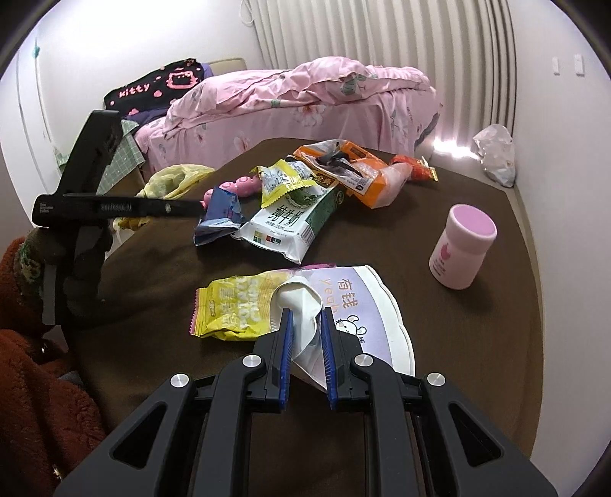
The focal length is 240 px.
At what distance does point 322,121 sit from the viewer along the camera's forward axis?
21.29 inches

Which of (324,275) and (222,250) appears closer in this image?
(324,275)

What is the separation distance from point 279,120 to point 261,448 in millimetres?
725

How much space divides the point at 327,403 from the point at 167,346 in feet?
0.454

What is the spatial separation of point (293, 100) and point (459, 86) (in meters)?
1.833

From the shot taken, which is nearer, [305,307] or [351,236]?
[305,307]

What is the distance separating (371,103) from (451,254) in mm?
478

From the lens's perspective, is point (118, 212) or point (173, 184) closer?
point (118, 212)

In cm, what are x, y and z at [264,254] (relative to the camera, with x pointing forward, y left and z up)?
(23.8, 4.3, 0.3)

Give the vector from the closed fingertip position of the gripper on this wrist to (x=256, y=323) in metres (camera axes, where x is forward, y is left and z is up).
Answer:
(0.042, 0.039, -0.014)

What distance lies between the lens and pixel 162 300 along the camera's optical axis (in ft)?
0.660

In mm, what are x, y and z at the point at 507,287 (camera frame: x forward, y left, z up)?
(184, -217, -32)

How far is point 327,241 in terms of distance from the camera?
0.248 m

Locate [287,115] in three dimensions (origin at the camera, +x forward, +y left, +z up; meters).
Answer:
(0.585, 0.053, 0.403)

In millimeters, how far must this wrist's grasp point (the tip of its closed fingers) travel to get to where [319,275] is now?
42

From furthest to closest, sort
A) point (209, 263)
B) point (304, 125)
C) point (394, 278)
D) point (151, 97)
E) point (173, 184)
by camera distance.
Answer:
1. point (151, 97)
2. point (304, 125)
3. point (173, 184)
4. point (209, 263)
5. point (394, 278)

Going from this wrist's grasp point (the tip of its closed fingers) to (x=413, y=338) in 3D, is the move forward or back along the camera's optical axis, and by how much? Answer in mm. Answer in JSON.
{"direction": "forward", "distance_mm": 35}

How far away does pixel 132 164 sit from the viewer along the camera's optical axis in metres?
1.268

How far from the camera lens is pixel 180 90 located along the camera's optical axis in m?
1.496

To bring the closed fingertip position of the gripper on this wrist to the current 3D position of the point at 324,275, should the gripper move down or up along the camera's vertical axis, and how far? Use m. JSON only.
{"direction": "up", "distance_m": 0.024}

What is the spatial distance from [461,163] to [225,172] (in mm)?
1841

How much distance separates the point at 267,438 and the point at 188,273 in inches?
6.93

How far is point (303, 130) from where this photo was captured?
1.942ft

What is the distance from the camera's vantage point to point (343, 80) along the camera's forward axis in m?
0.402

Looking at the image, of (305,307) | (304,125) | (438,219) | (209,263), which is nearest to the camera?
(305,307)

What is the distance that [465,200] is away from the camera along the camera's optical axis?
0.301m

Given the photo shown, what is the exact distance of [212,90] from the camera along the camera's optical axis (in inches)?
24.51
